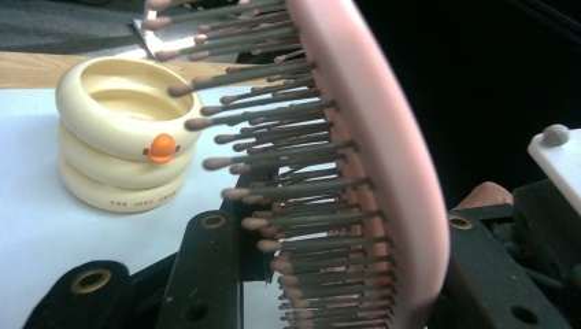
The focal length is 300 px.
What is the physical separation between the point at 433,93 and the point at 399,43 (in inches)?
9.24

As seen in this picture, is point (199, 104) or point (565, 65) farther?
point (565, 65)

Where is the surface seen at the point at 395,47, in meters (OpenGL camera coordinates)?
(0.405, 0.455, -1.147)

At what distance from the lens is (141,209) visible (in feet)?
0.825

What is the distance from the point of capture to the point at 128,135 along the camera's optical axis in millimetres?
197

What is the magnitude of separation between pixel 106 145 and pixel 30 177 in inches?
3.82

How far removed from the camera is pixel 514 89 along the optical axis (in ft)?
3.070

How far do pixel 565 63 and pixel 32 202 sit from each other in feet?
3.970

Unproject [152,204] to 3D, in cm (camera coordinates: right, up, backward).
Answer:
(-11.9, -3.4, -25.6)

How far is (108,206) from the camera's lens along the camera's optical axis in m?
0.236

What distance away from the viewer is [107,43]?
146.1cm

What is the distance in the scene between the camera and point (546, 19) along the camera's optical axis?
2.750 ft

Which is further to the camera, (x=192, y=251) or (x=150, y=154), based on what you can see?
(x=150, y=154)

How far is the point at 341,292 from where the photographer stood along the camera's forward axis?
2.97 inches

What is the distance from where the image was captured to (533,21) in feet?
2.825

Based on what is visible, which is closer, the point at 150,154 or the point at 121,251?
the point at 150,154

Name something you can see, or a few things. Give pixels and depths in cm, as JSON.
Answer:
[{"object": "cream holder", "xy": [124, 137], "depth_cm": 19.6}]

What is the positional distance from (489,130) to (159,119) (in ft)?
3.594
